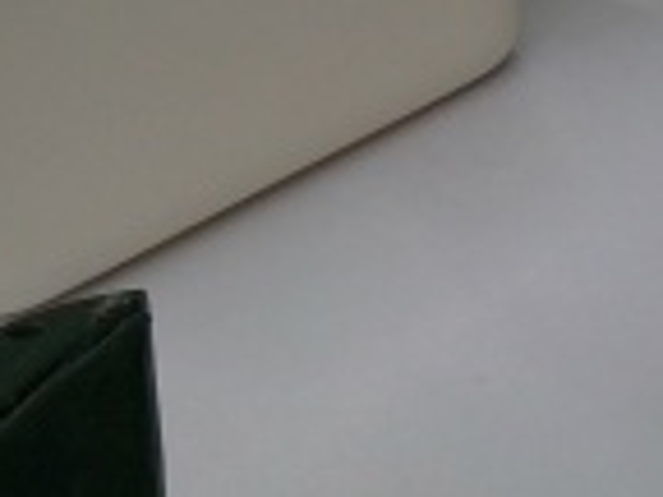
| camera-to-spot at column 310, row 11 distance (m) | 0.35 |
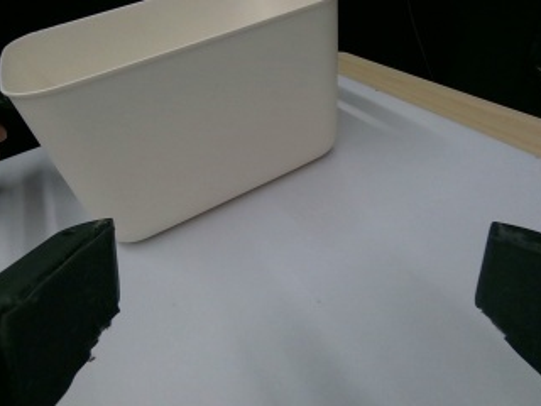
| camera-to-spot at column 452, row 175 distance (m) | 0.33 |
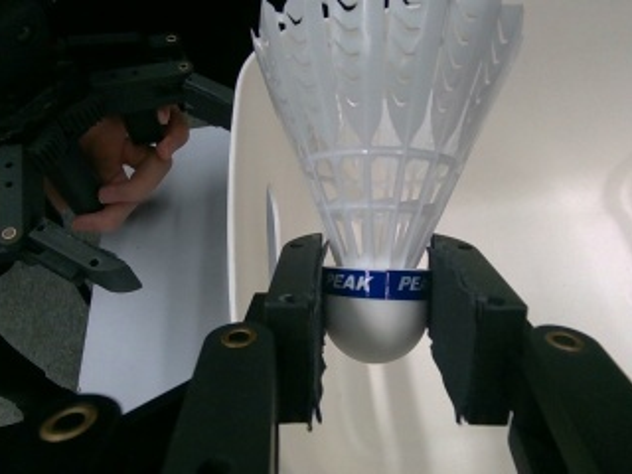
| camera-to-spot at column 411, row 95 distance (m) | 0.08 |
